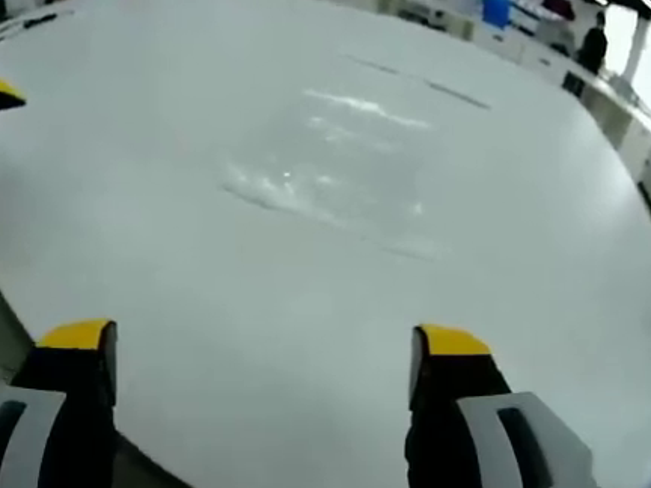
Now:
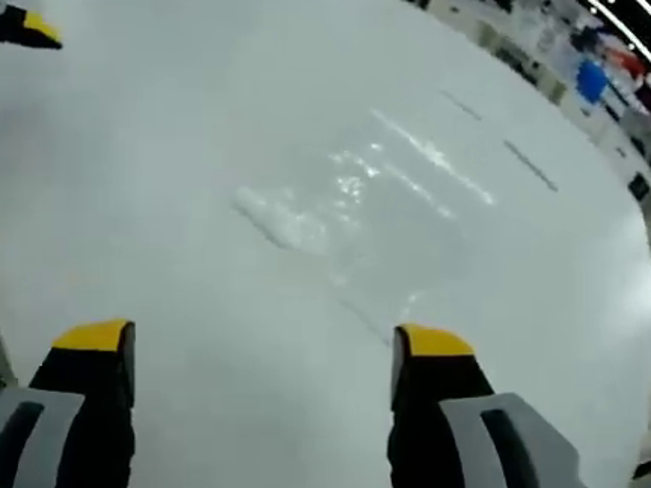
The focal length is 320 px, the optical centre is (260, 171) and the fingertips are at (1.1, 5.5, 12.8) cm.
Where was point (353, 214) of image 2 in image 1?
[321, 168]
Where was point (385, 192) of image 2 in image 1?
[340, 145]
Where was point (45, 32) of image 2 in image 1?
[9, 92]
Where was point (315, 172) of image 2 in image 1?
[275, 144]
